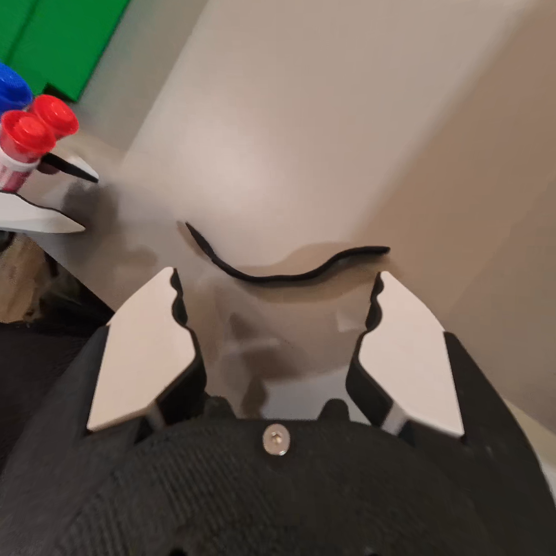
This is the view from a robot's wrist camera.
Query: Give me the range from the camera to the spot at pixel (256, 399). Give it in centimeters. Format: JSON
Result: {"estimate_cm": 15.9}
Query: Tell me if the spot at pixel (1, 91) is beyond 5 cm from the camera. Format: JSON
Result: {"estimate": true}
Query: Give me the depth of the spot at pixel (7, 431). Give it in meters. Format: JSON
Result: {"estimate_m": 0.159}
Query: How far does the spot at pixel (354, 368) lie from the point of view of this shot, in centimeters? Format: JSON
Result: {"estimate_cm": 7.3}
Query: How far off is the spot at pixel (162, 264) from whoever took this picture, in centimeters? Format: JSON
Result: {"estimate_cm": 18.9}
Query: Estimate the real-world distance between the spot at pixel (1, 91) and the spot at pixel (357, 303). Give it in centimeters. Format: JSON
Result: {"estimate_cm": 21.2}
